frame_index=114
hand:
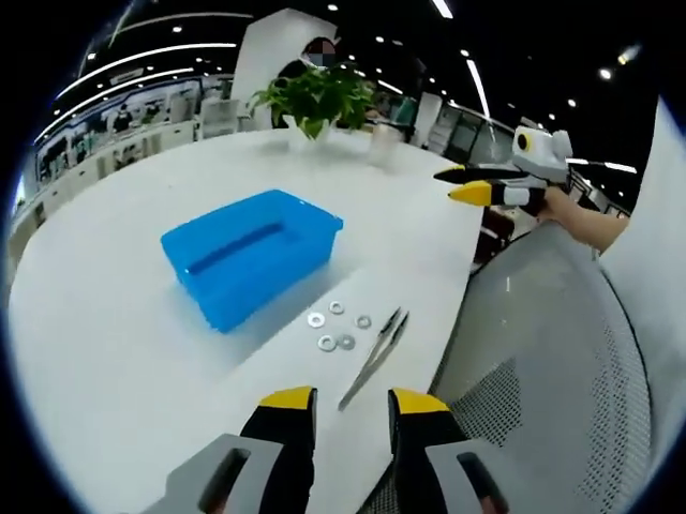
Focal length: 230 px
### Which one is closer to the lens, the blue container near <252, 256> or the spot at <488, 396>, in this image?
I'd say the spot at <488, 396>.

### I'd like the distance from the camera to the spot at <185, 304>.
Close to 180 millimeters.

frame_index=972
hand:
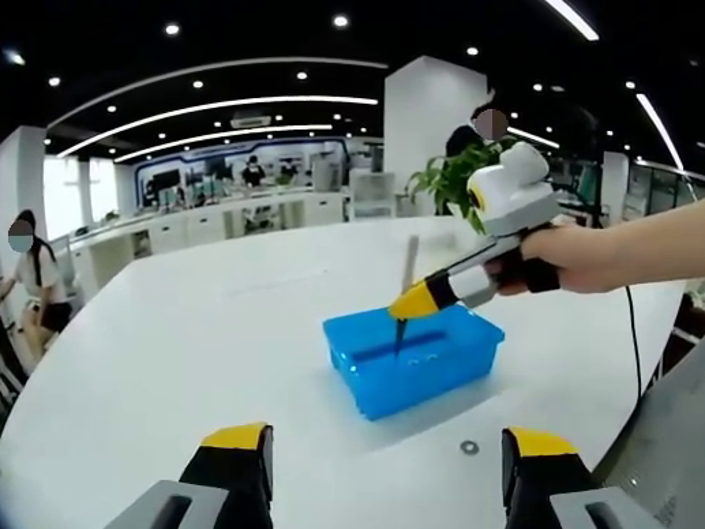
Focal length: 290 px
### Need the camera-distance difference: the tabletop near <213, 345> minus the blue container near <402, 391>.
Around 133 millimeters, I think.

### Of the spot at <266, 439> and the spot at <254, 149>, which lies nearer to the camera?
The spot at <266, 439>, it seems.

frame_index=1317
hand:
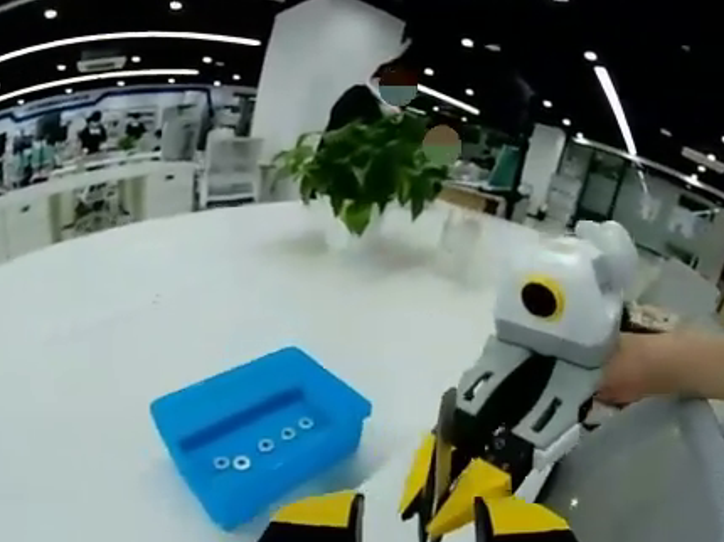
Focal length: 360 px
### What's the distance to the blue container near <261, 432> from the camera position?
Around 310 millimeters.

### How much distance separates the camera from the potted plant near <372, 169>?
It's 706 millimeters away.

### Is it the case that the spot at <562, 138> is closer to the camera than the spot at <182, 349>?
No.

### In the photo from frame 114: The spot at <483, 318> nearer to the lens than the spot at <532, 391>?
No.

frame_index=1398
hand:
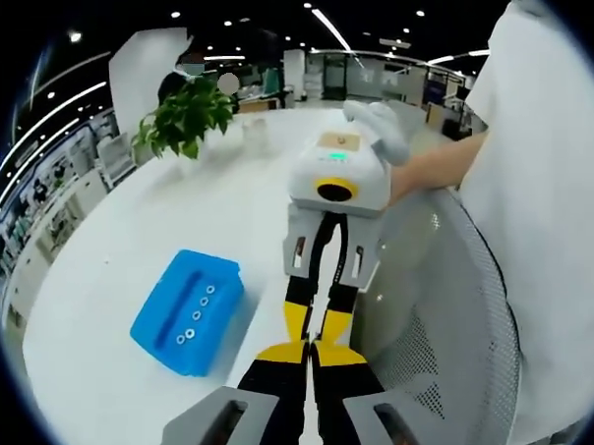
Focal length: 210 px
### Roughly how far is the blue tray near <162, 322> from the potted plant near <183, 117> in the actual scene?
Roughly 545 millimeters.

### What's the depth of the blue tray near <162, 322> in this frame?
It's roughly 245 millimeters from the lens.

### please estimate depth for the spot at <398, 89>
It's 4037 millimeters away.

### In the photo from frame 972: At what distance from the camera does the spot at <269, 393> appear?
About 278 millimeters from the camera.

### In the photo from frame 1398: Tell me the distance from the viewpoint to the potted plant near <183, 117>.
Close to 494 millimeters.

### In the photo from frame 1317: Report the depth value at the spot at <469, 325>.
Roughly 573 millimeters from the viewpoint.

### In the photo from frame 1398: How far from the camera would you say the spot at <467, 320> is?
The camera is 124 millimeters from the spot at <467, 320>.

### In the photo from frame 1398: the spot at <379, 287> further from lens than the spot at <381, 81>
No.

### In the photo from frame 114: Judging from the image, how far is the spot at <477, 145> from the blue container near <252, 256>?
About 5739 millimeters apart.

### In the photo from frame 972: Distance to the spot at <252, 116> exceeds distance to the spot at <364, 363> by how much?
About 4323 millimeters.

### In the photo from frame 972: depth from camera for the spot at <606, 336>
Somewhere near 312 millimeters.

